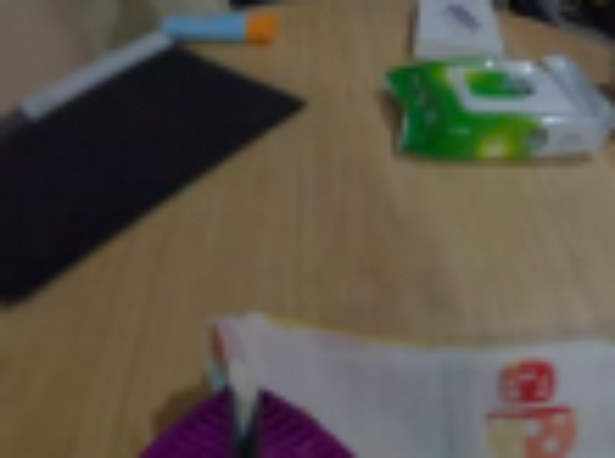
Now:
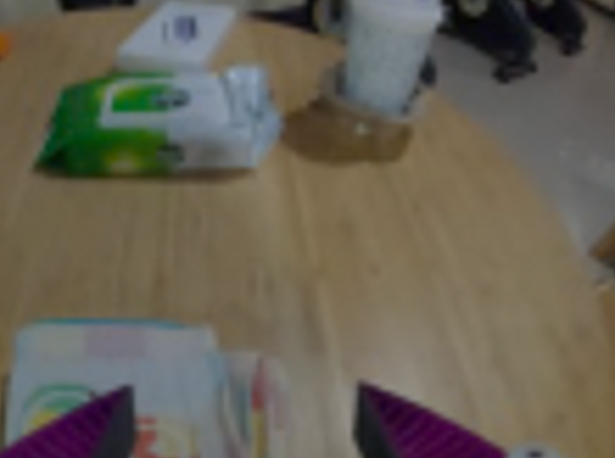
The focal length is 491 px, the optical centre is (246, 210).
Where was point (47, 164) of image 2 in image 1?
[414, 150]
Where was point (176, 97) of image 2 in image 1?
[521, 84]
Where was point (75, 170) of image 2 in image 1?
[447, 155]
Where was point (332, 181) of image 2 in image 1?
out of view
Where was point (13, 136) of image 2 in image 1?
[348, 121]
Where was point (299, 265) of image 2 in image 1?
out of view
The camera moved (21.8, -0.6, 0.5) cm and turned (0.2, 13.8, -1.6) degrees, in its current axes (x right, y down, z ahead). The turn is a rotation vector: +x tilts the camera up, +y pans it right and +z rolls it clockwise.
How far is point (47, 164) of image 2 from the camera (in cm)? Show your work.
In image 1: (414, 150)
Lens distortion: too large to triangulate
Depth ≈ 41.6 cm
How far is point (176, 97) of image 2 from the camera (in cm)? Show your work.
In image 1: (521, 84)
Lens distortion: too large to triangulate
Depth ≈ 43.2 cm
